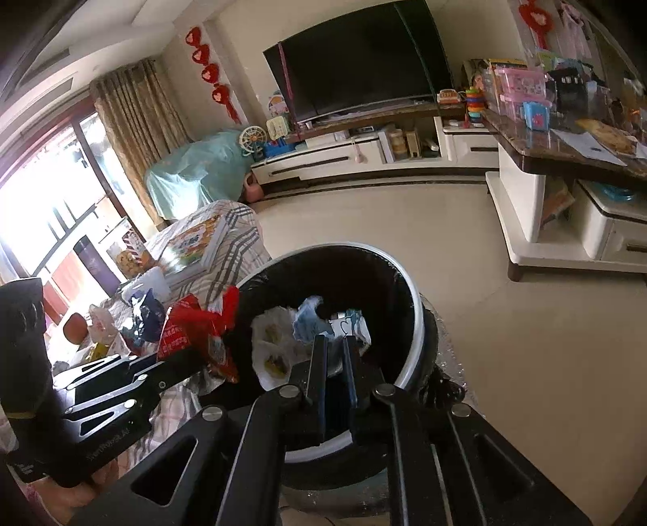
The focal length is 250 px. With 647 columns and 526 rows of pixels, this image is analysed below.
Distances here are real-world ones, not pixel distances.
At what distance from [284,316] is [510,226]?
872mm

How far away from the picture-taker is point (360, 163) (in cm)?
151.6

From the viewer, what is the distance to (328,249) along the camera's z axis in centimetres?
24.0

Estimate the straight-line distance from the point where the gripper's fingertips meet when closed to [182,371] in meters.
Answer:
0.116

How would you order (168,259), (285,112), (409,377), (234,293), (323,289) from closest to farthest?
1. (409,377)
2. (234,293)
3. (323,289)
4. (168,259)
5. (285,112)

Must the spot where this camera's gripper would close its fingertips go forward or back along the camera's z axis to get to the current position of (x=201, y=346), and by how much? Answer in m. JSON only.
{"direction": "forward", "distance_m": 0.047}

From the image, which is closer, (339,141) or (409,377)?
(409,377)

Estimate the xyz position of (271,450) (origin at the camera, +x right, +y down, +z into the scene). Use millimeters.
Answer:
(-14, 44, 51)

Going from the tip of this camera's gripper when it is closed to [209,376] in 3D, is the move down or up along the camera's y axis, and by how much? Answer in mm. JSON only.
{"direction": "down", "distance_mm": 45}

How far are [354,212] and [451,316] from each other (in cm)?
88.0

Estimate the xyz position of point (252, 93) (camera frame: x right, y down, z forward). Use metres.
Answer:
(-0.672, -1.664, 1.726)

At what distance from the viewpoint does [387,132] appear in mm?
1336

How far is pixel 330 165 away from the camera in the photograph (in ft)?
5.306

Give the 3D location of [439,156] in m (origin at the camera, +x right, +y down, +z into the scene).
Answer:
(0.691, -0.745, 1.292)

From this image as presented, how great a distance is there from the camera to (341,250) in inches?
9.18

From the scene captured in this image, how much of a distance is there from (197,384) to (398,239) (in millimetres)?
1036

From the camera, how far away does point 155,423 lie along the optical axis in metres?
0.179

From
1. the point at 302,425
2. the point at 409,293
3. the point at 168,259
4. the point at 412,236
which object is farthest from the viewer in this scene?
the point at 412,236

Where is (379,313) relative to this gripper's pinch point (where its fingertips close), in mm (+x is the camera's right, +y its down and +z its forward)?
(49, -3, 103)

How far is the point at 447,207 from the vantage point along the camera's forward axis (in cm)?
111.8

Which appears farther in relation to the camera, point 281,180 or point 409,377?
point 281,180

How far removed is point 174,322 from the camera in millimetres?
169

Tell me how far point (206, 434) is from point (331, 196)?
5.592 feet

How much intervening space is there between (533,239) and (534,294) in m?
0.180

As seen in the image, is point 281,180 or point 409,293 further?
point 281,180

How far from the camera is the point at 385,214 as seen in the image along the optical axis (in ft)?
4.145

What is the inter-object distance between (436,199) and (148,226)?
272.7 centimetres
